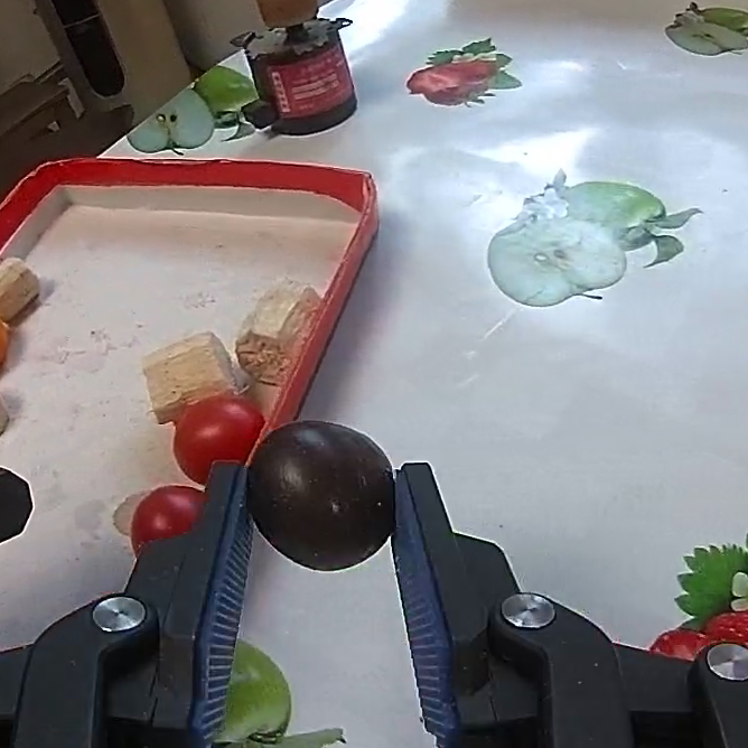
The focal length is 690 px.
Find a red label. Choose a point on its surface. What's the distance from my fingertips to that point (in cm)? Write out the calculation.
Where the fingertips would meet: at (321, 495), depth ≈ 12.9 cm
Red label: at (307, 87), depth ≈ 38.8 cm
Forward = object depth - fingertip depth = 38.8 - 12.9 = 25.9 cm
Right of the fingertips ≈ -0.6 cm
Down from the fingertips ≈ -16.3 cm
Total distance = √(forward² + right² + down²) = √(25.9² + (-0.6)² + (-16.3)²) = 30.6 cm
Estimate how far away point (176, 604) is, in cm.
8.2
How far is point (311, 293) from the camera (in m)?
0.268
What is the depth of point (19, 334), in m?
0.318
